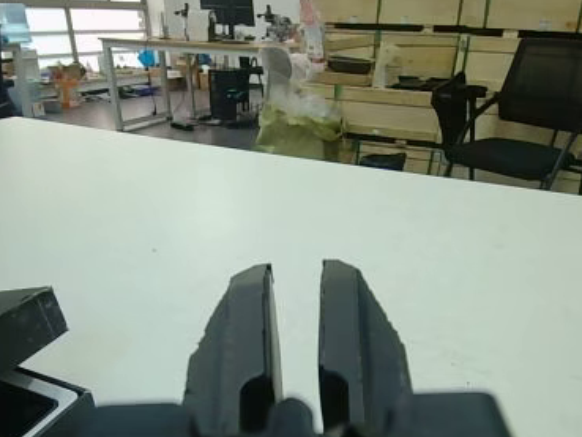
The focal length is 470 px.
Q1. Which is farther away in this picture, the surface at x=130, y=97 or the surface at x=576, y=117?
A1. the surface at x=130, y=97

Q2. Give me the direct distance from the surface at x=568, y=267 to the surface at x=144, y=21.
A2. approximately 6.20m

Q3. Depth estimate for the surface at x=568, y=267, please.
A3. approximately 0.40m

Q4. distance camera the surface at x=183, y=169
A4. approximately 0.68m

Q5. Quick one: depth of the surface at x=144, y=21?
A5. approximately 5.85m

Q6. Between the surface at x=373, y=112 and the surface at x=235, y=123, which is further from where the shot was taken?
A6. the surface at x=235, y=123

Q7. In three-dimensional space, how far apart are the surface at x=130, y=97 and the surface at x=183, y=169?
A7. approximately 4.85m

